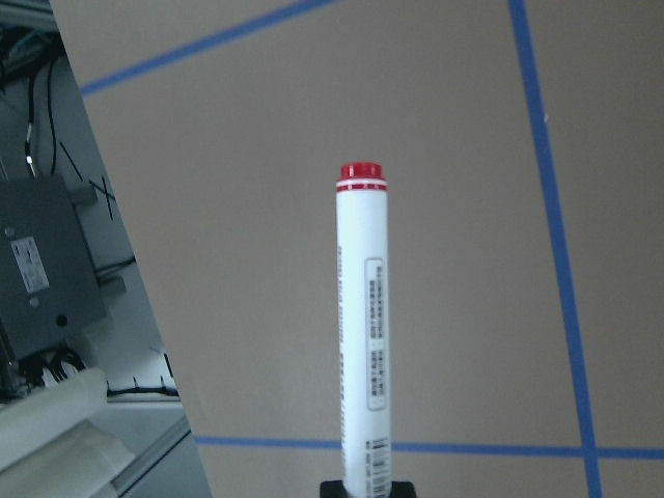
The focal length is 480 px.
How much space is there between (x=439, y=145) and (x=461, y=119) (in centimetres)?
2.5

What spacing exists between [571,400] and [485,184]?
0.19 meters

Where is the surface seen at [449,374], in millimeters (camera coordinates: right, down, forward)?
(102, 106, 417)

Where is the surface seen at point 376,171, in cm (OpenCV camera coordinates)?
(1.2, -2.2, 13.1)

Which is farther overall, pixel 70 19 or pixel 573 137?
pixel 70 19

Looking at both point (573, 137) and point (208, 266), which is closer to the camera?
point (573, 137)

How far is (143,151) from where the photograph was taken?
0.48 m

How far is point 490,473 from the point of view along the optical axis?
1.395 feet

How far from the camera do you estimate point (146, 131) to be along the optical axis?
1.543 feet

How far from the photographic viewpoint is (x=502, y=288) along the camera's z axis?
0.38 m

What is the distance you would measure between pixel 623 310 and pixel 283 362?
298 mm

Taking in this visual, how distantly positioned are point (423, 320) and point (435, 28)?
231 mm

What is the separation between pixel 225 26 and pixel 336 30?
0.336 ft

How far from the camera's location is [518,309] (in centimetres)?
38.3

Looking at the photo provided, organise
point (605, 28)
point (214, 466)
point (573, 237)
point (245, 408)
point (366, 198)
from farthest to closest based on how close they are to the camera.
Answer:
point (214, 466)
point (245, 408)
point (573, 237)
point (605, 28)
point (366, 198)

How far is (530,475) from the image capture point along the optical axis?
1.352 ft

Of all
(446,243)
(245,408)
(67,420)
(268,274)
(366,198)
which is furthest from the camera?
(67,420)

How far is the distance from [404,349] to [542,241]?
14.8 cm

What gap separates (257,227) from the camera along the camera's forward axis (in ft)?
1.48

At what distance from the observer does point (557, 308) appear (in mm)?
371

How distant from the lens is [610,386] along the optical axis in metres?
0.37

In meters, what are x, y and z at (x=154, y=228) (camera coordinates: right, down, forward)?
(-0.184, -0.023, 0.497)

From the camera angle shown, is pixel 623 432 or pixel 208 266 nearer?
pixel 623 432
